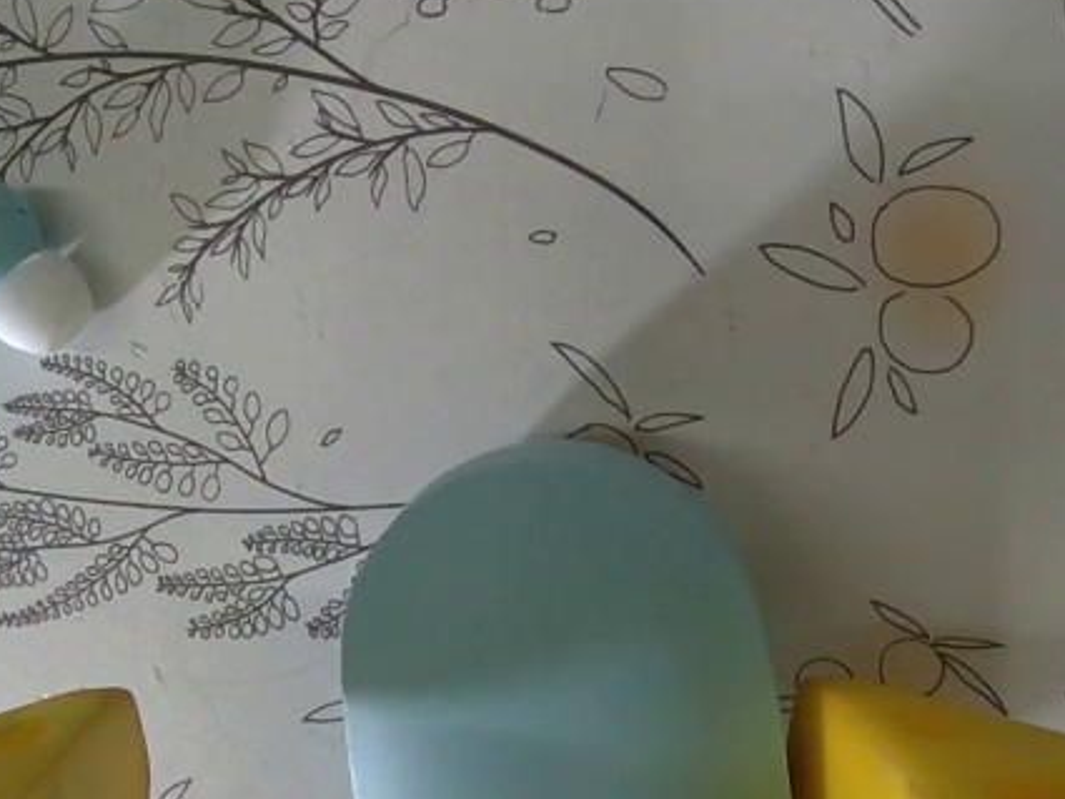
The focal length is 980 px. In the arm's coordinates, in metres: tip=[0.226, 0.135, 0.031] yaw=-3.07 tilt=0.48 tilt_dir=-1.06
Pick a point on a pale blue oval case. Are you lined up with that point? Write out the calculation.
Pale blue oval case: pixel (572, 715)
Where the gripper would land: (468, 735)
Offset right in the picture ≈ 0.010 m
Offset up in the picture ≈ 0.004 m
Picture right, in the arm's axes = (cos(yaw), sin(yaw)) = (cos(-3.07), sin(-3.07)) = (-0.997, -0.072)
Picture up, in the arm's axes = (-sin(yaw), cos(yaw)) = (0.072, -0.997)
Move = offset right × picture right + offset up × picture up = 0.010 × (-0.997, -0.072) + 0.004 × (0.072, -0.997) = (-0.010, -0.005) m
Goal = tip + move = (0.226, 0.135) + (-0.010, -0.005) = (0.216, 0.130) m
Length of the move = √((-0.010)² + (-0.005)²) = 0.011 m
Lined up (within 0.02 m)? 0.011 < 0.02, so yes
